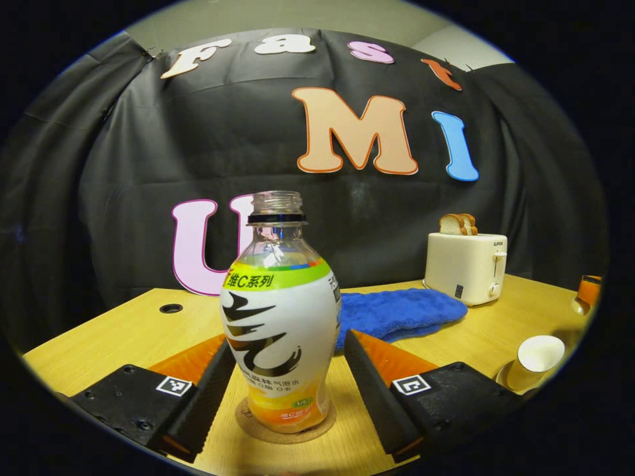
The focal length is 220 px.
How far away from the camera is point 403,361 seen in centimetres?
9.4

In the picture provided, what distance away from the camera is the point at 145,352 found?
19.2 cm

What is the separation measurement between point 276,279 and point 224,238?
53.0 centimetres

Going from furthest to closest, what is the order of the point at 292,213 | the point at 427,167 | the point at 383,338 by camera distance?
the point at 427,167 > the point at 383,338 > the point at 292,213

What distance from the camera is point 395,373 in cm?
8.3

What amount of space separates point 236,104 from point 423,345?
79.6 centimetres

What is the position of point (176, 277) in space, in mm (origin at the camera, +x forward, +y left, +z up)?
(506, 404, -129)

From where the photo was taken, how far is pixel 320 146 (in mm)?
514

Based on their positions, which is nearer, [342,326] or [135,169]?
[342,326]

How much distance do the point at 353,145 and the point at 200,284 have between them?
0.608 meters

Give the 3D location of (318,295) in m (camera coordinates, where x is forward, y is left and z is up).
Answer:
(0.093, -0.001, -0.030)

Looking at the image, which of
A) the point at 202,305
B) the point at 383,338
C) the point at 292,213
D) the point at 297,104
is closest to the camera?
the point at 292,213

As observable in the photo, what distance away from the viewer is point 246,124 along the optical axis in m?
0.508

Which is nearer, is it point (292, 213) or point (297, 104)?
point (292, 213)

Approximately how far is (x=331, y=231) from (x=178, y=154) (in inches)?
21.49

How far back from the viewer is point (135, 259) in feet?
1.545

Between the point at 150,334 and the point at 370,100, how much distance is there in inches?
33.93

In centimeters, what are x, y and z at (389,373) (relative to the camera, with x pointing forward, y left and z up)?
(8.4, -4.0, -7.8)

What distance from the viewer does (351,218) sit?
585mm

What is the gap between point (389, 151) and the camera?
54.9 cm

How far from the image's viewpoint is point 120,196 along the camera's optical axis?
431 mm

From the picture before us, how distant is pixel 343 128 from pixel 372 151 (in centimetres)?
10.8

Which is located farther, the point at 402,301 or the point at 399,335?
the point at 402,301
